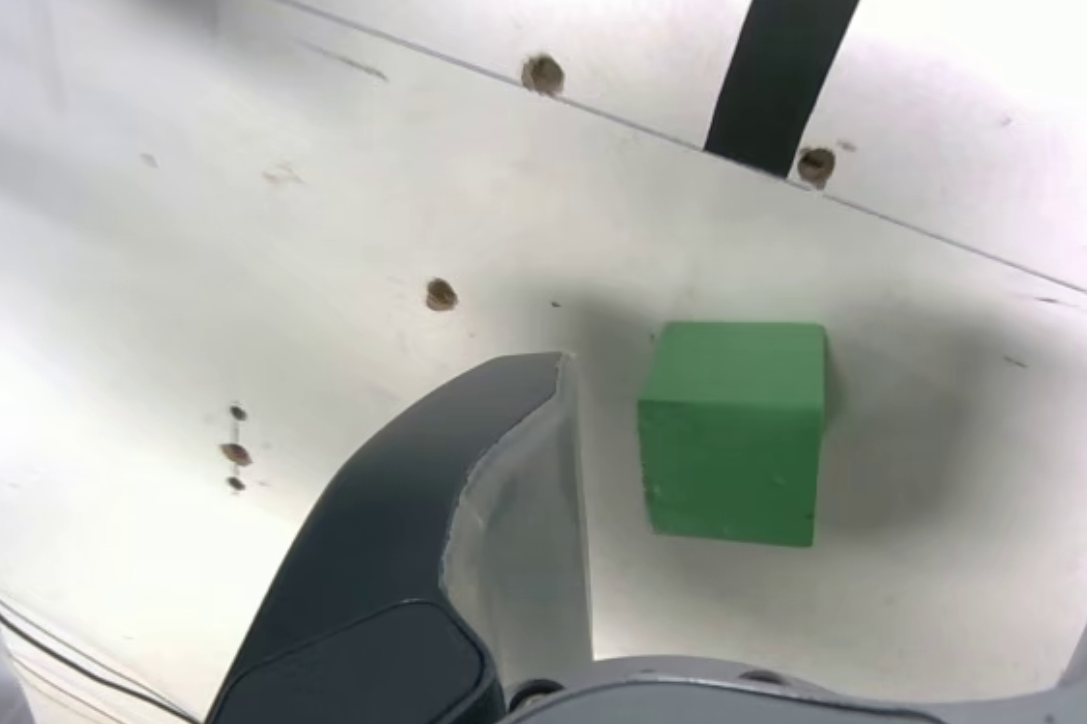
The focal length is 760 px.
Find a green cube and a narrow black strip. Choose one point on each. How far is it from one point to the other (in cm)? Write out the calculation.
Green cube: at (734, 435), depth ≈ 16.5 cm
Narrow black strip: at (782, 64), depth ≈ 15.6 cm
Offset across the image ≈ 7.8 cm
Depth offset = 16.5 − 15.6 = 0.9 cm
Distance = √(offset across the image² + depth offset²) = √(7.8² + 0.9²) = 7.9 cm
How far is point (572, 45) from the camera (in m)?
0.165
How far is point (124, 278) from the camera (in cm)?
24.2
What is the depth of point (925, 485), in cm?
20.6
